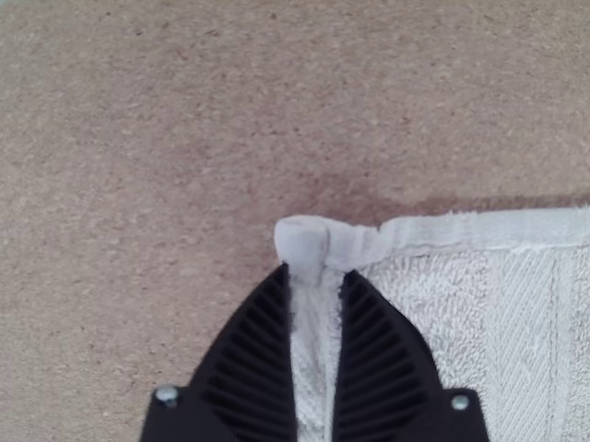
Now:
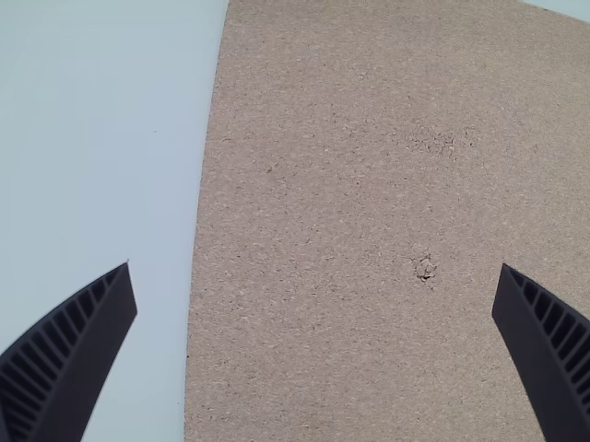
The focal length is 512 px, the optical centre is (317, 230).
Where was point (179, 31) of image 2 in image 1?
out of view
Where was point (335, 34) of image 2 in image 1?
[45, 158]
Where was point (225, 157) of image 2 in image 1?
out of view
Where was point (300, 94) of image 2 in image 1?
[29, 316]
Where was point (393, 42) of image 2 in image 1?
[161, 134]
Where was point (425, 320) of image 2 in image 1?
out of view
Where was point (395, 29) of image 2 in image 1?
[161, 91]
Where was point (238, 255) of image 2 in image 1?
out of view
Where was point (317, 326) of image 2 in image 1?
out of view
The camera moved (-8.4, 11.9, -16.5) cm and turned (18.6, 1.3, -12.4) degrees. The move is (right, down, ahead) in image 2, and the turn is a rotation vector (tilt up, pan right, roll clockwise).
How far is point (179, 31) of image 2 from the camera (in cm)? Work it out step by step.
Match in image 1: out of view, so can't triangulate
Depth ≈ 28.0 cm
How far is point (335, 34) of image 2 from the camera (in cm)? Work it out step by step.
Match in image 1: (45, 158)
Lens distortion: too large to triangulate
Depth ≈ 28.3 cm
